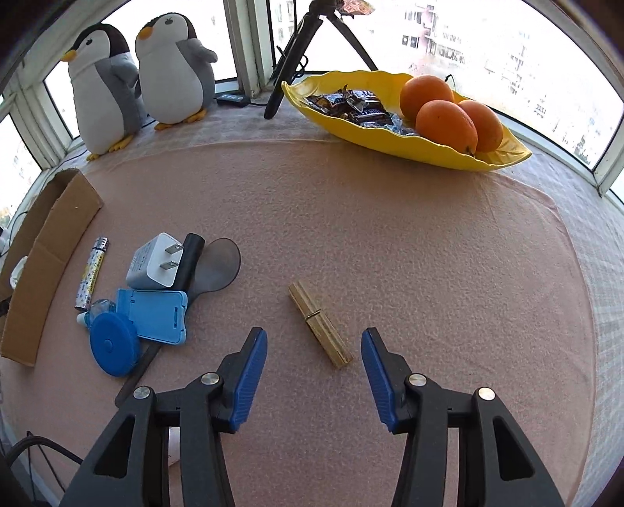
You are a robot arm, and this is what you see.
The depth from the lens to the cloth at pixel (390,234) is 18.0 centimeters.
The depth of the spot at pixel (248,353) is 9.2 centimeters.
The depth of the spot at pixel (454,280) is 16.0 centimeters.
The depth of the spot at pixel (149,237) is 18.9 centimeters.
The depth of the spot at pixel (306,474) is 10.6 centimeters.
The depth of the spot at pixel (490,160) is 20.9 centimeters.
